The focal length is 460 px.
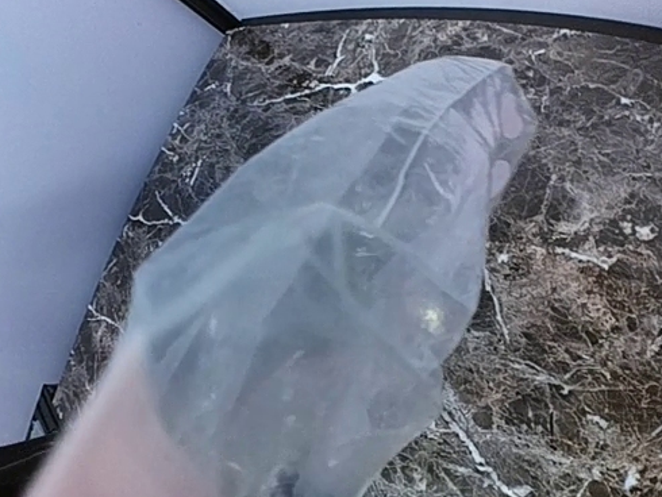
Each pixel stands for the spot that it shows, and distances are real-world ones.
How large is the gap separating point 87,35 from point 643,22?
71.6cm

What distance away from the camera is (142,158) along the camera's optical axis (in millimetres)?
722

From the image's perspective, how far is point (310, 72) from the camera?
1.748 feet

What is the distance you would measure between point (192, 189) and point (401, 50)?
1.051ft

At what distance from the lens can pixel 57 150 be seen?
0.61 m

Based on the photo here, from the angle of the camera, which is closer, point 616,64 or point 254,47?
point 616,64

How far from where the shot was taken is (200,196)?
57.6cm

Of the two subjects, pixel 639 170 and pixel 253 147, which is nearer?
pixel 639 170

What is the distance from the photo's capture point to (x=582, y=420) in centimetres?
26.0

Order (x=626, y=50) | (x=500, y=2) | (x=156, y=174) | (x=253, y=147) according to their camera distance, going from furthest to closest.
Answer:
(x=156, y=174)
(x=253, y=147)
(x=500, y=2)
(x=626, y=50)

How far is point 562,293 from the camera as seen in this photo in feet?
0.97

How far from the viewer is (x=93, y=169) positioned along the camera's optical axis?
2.179 feet

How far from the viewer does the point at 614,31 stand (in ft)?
1.07

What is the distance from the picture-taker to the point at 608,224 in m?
0.29

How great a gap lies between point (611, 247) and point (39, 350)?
810mm

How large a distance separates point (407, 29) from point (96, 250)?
0.58m

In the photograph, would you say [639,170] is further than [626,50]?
No

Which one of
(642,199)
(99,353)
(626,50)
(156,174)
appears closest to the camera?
(642,199)

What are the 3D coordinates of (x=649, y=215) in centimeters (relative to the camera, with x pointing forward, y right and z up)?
(27.4, 22.5, 2.4)

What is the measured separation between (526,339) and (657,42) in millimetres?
275

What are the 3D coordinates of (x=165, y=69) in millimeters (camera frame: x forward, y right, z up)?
(703, -273, 302)

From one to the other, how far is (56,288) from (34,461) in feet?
2.17

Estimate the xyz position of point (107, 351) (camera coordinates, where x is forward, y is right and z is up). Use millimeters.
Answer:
(594, -317, -147)
